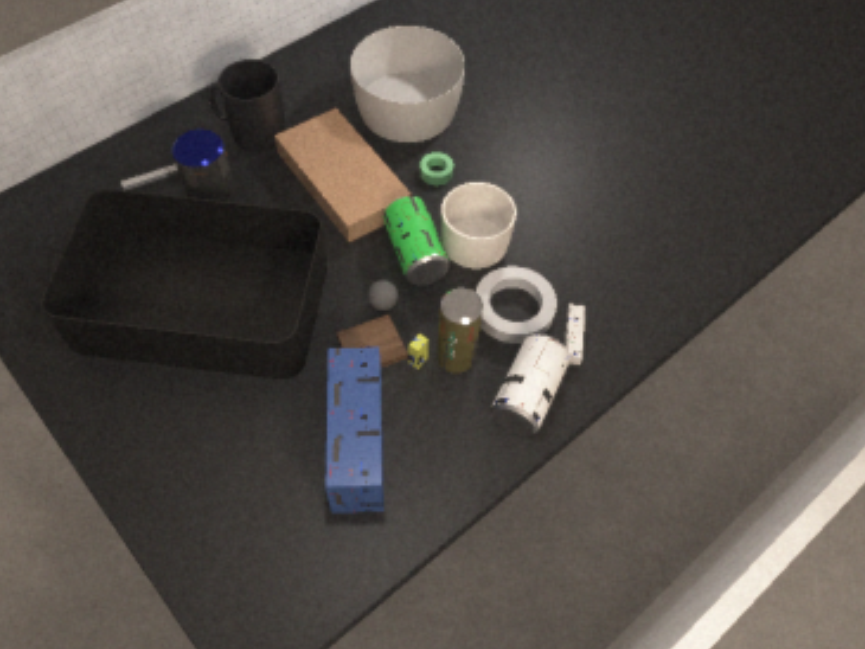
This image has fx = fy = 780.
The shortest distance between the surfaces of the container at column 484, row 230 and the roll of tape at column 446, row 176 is 0.073 meters.
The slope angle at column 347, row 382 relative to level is 0°.
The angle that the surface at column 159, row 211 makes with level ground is 90°.
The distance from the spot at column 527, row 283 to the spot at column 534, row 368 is 0.174 meters.
